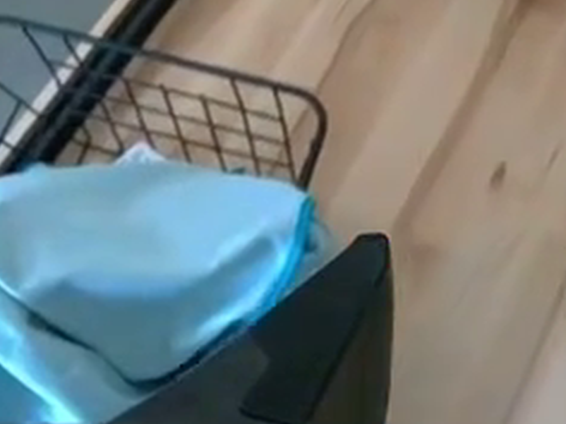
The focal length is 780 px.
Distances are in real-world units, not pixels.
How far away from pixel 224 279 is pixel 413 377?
0.175m

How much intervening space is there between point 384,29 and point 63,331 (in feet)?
1.051

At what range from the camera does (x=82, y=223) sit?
1.314ft

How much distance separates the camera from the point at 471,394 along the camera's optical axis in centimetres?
47.9

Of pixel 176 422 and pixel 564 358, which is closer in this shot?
pixel 176 422

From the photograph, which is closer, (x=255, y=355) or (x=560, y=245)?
(x=255, y=355)

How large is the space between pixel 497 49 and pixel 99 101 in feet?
0.953

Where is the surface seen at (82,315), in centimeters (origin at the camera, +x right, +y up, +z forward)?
(-8.5, -4.4, 36.7)

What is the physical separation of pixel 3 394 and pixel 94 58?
0.269 meters

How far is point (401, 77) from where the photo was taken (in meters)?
0.553

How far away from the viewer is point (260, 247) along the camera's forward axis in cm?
36.8

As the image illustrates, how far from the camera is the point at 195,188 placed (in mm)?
437

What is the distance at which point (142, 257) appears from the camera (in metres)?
0.382

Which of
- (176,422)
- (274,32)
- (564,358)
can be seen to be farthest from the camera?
(274,32)

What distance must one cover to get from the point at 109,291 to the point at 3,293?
4.4 cm

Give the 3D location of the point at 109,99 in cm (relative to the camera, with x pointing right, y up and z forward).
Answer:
(-12.2, 8.2, 58.1)

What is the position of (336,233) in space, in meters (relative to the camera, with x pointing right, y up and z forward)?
(0.038, -0.014, 0.525)

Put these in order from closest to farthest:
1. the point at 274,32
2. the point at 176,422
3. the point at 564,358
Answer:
1. the point at 176,422
2. the point at 564,358
3. the point at 274,32

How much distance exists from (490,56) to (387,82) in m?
0.079

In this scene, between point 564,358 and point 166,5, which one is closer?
point 564,358

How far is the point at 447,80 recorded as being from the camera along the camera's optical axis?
1.793 ft

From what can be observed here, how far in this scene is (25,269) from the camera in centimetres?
36.9

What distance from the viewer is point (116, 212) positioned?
424 millimetres
